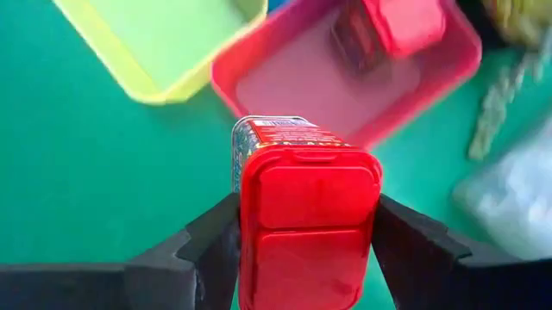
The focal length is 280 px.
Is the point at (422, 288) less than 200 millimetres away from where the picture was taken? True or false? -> true
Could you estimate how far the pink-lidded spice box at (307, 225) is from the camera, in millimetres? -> approx. 87 millimetres
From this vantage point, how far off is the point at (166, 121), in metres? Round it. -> approx. 0.28 metres
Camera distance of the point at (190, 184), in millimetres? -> approx. 288 millimetres
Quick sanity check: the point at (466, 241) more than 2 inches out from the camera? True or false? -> true
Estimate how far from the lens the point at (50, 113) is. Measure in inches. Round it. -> approx. 11 inches
